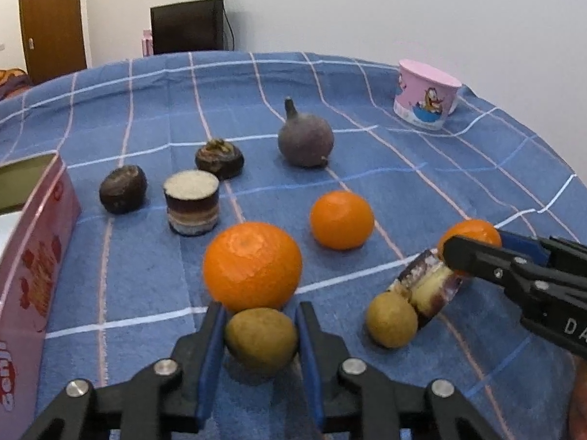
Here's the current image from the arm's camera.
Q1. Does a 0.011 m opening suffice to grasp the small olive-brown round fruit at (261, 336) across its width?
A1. Nope

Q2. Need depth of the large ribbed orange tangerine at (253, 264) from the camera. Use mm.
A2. About 126 mm

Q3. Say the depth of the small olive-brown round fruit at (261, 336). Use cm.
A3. About 10.1 cm

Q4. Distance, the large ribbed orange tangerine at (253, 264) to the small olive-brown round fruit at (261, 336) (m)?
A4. About 0.034 m

